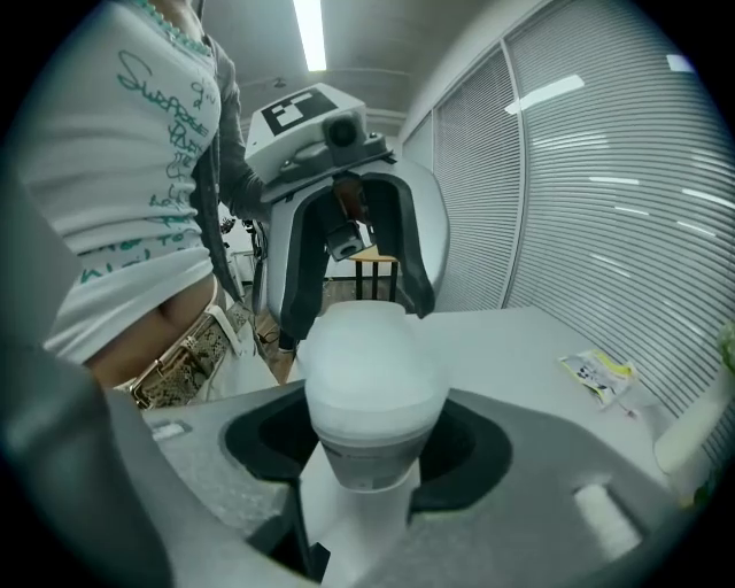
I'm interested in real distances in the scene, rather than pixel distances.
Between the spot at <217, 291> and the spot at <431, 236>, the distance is 208 millimeters.
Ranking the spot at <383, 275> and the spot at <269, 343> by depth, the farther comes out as the spot at <383, 275>.
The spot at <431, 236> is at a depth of 74 millimeters.
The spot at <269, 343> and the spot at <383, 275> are 2243 millimeters apart.
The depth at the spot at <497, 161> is 782 millimeters.
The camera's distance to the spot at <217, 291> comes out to 153 millimeters.
